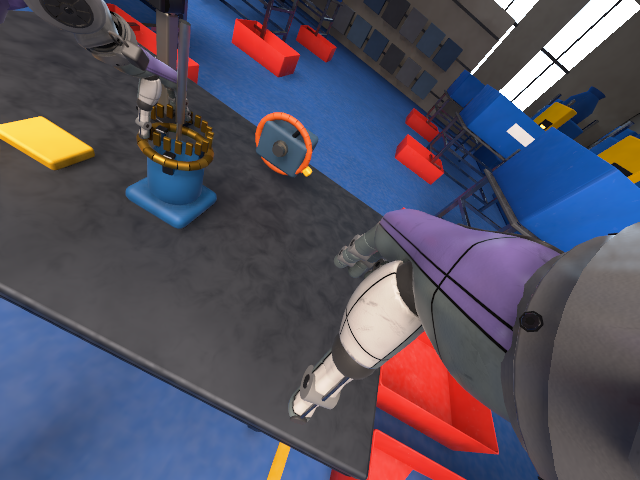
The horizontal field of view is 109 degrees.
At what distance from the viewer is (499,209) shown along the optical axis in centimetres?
552.3

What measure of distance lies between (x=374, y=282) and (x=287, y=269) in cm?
62.3

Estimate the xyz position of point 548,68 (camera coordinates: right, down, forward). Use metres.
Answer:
(7.142, -5.360, 7.157)

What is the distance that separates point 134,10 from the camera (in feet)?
8.759

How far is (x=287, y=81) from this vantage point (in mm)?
3702

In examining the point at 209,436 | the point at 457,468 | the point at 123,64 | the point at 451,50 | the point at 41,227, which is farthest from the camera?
the point at 451,50

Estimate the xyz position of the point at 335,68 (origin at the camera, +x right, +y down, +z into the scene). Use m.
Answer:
(0.386, -4.268, 5.699)

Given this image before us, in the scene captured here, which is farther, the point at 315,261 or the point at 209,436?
the point at 209,436

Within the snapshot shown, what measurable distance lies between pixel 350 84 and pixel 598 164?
5.297m

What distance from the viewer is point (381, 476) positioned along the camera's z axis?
121.5cm

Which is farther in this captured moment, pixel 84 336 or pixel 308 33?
pixel 308 33

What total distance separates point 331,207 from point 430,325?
93.1cm

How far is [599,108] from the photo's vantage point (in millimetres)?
7497

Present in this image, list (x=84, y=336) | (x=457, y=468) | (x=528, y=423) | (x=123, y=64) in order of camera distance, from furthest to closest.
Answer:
(x=457, y=468), (x=84, y=336), (x=123, y=64), (x=528, y=423)

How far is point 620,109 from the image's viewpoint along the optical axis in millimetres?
7368

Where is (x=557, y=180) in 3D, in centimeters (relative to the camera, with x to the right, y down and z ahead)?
(174.3, -43.7, 168.1)

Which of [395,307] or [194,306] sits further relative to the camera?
[194,306]

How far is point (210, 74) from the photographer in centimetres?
268.0

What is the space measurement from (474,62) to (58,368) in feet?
35.558

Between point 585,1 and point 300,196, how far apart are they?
1115.4 cm

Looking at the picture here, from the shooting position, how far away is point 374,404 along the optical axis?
0.593 metres

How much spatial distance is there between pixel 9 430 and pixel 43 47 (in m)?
1.264

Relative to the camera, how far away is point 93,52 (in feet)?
1.013
